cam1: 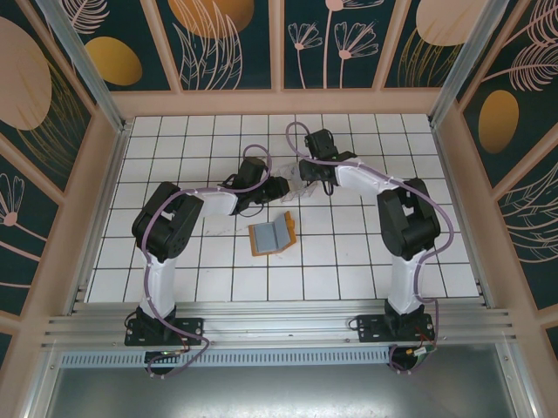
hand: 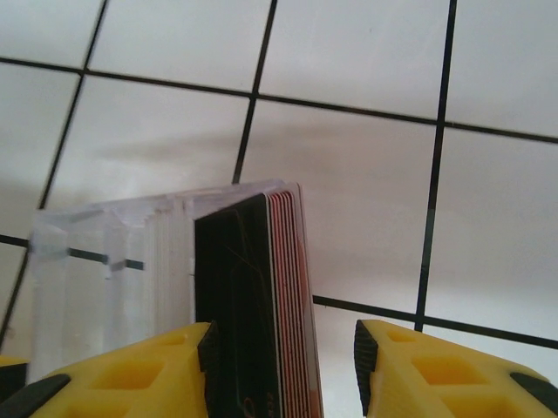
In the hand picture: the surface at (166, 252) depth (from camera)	17 centimetres
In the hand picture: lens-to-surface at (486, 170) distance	17 centimetres
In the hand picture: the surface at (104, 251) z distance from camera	18 centimetres
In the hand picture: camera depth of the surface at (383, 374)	7 centimetres
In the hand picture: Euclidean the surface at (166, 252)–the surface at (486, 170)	17 centimetres
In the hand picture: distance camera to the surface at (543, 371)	16 centimetres
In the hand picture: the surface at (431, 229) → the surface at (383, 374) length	11 centimetres
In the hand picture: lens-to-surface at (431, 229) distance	17 centimetres
